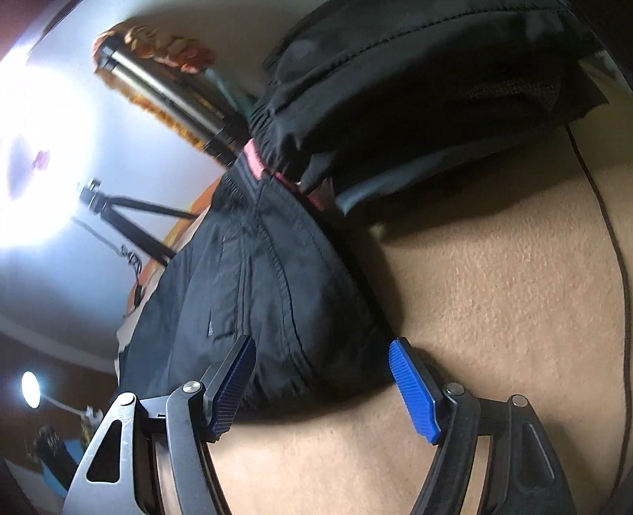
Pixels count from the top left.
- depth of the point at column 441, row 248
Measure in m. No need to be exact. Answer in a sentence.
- The point at column 441, row 248 is at a depth of 0.11 meters.
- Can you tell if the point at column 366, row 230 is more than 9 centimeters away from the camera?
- Yes.
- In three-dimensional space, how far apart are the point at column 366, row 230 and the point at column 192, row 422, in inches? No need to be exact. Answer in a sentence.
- The point at column 366, row 230 and the point at column 192, row 422 sit about 5 inches from each other.
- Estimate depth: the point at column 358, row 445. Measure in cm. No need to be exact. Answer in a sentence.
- The estimated depth of the point at column 358, row 445 from the camera is 10 centimeters.
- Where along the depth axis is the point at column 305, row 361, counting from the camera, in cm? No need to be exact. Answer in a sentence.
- The distance from the camera to the point at column 305, row 361 is 10 centimeters.
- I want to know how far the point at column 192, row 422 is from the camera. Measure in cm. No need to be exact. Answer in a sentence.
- The range from the camera to the point at column 192, row 422 is 5 centimeters.
